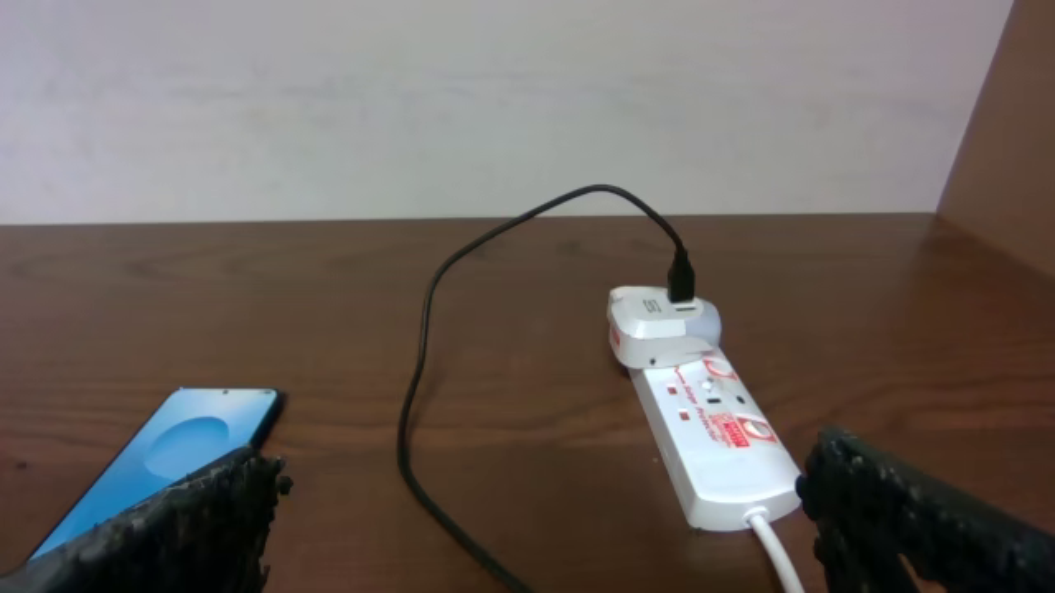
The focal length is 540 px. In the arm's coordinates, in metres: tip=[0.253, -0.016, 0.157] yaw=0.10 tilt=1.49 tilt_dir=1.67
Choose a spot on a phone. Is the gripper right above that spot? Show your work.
Phone: at (210, 420)
Going straight down, the gripper lands: below the picture
Offset right in the picture ≈ -0.194 m
Offset up in the picture ≈ 0.183 m
Picture right, in the arm's axes = (cos(yaw), sin(yaw)) = (cos(0.10), sin(0.10)) = (0.995, 0.100)
Picture up, in the arm's axes = (-sin(yaw), cos(yaw)) = (-0.100, 0.995)
Move = offset right × picture right + offset up × picture up = -0.194 × (0.995, 0.100) + 0.183 × (-0.100, 0.995) = (-0.211, 0.163) m
Goal = tip + move = (0.253, -0.016) + (-0.211, 0.163) = (0.042, 0.147) m
Length of the move = √((-0.211)² + 0.163²) = 0.267 m
Lined up (within 0.02 m)? 0.267 ≥ 0.02, so no
